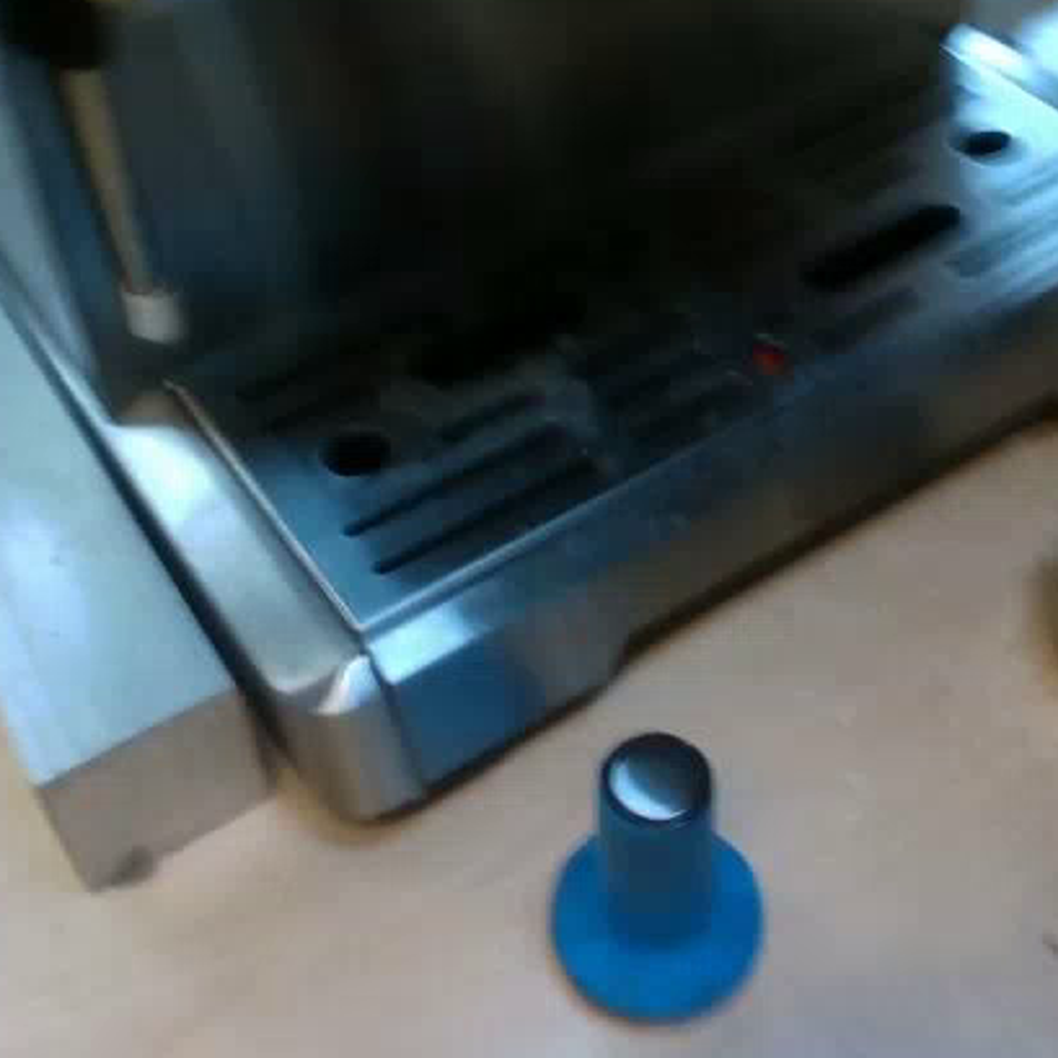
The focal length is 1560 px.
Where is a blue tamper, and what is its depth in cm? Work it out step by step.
Location: (655, 917)
Opposite edges: (551, 923), (733, 848)
Size in pixels = √((733 − 551)² + (923 − 848)²) = 197 px
Actual size ≈ 4.7 cm
Distance from the camera = focal length × actual size ÷ size in pixels = 1560 × 4.7 ÷ 197 = 37.2 cm
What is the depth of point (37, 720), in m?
0.376
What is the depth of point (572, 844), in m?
0.397
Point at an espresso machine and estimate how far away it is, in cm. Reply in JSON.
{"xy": [510, 218], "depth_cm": 47.9}
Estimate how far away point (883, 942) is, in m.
0.372
